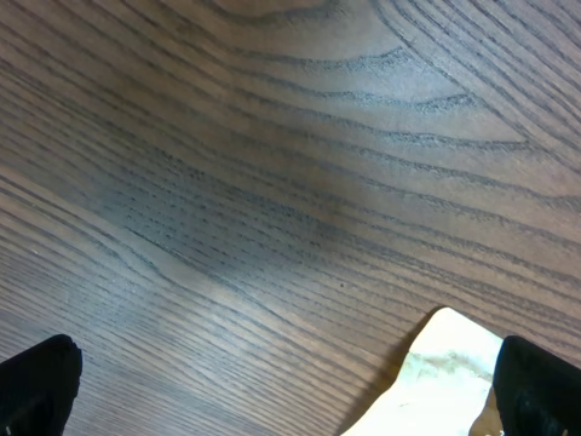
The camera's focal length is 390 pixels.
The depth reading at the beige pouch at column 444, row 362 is 7.6 inches.
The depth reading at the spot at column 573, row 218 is 6.9 inches.
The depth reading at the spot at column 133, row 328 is 7.6 inches.
